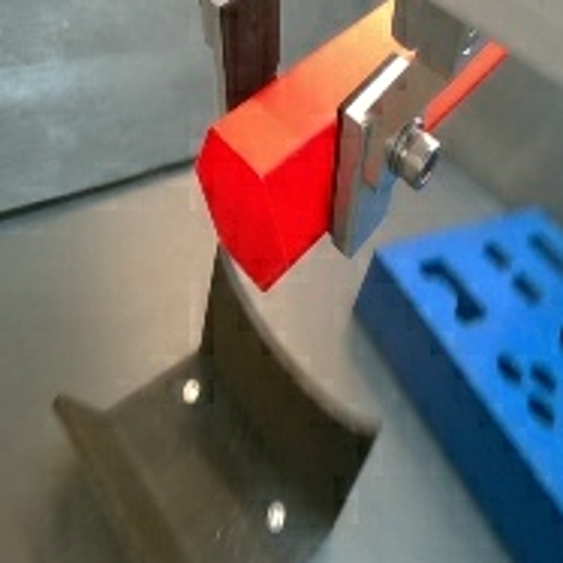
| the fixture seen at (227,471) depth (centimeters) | 27 |
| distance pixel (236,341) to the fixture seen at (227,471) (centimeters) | 6 |
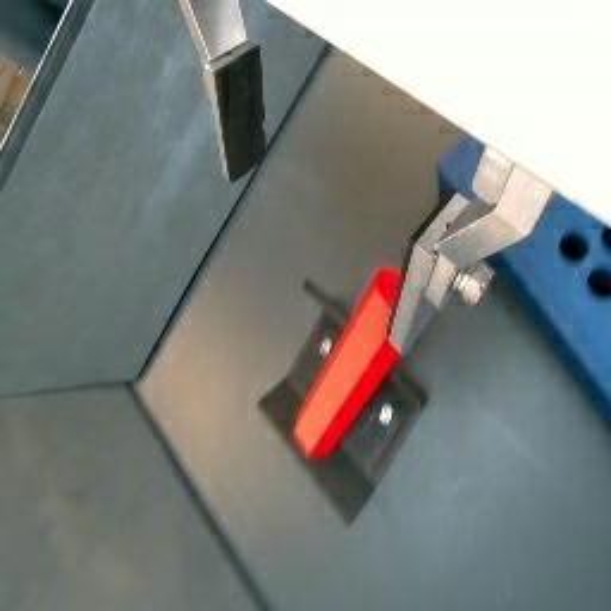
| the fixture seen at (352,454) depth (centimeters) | 35 |
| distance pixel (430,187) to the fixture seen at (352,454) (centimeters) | 21 |
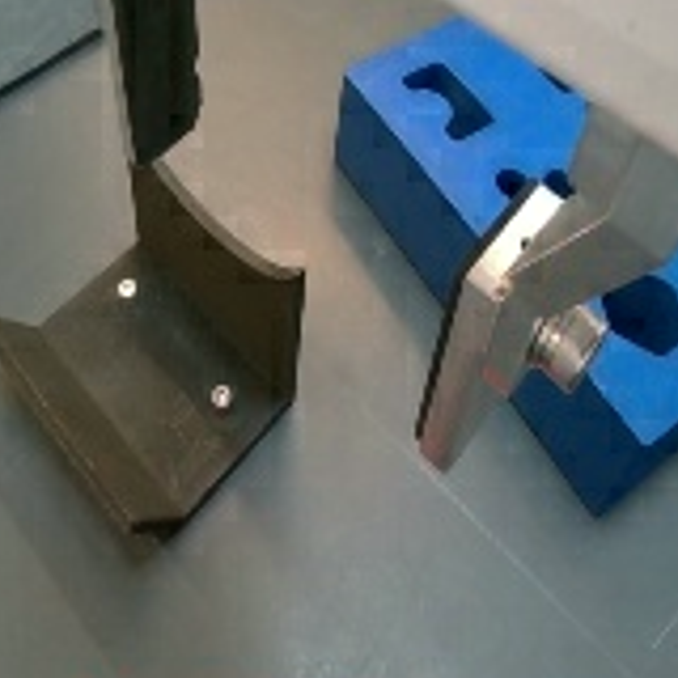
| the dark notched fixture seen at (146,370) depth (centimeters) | 33 |
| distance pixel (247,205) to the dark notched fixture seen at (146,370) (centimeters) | 12 |
